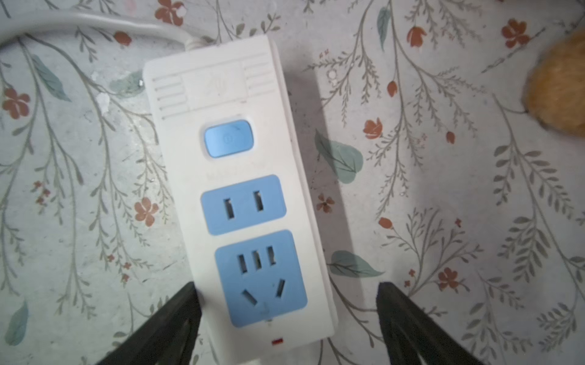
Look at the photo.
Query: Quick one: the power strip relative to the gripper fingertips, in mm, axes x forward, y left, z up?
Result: -10, 31, 82
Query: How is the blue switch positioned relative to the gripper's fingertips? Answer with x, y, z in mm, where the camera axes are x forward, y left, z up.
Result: -10, 26, 66
